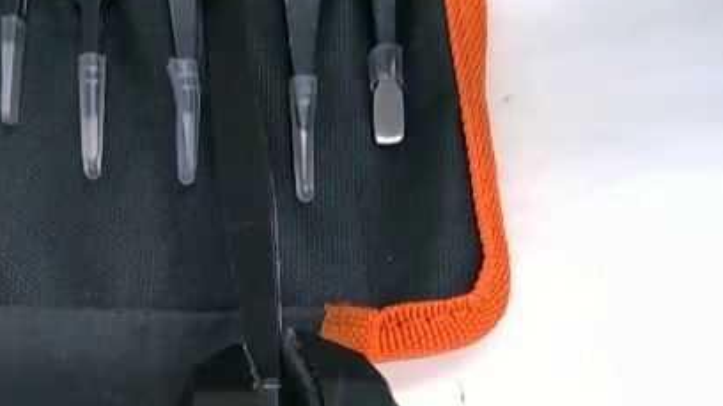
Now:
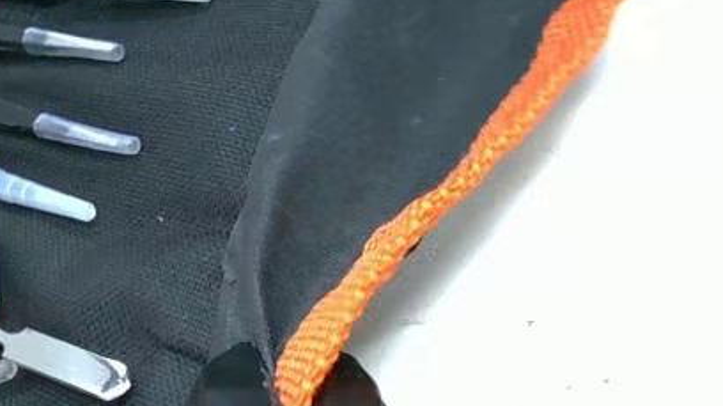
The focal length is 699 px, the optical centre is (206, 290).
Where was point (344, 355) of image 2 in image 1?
on the gripper
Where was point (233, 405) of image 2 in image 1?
on the gripper
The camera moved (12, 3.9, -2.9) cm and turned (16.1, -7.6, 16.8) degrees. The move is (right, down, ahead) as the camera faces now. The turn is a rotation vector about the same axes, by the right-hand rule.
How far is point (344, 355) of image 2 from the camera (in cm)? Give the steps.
Same point in image 1: it moves with the camera, so can't triangulate
Estimated depth ≈ 8.5 cm
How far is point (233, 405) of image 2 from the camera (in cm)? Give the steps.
Same point in image 1: it moves with the camera, so can't triangulate
Estimated depth ≈ 7.1 cm
